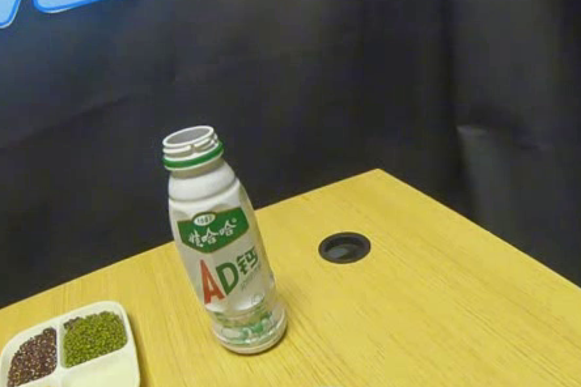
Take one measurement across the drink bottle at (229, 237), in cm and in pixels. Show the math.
True span: about 5.9 cm
Opposite edges: (179, 255), (259, 228)
Span in the image = sqrt((259 - 179)^2 + (255 - 228)^2) = 84 px
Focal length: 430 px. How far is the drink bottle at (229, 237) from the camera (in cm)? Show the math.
Depth = focal length * true span / span in the image = 430 * 5.9 / 84 = 30.2 cm
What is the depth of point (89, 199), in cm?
52.3
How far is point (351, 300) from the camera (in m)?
0.40
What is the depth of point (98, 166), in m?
0.51
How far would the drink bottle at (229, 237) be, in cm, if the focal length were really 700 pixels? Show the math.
Depth = focal length * true span / span in the image = 700 * 5.9 / 84 = 49.2 cm
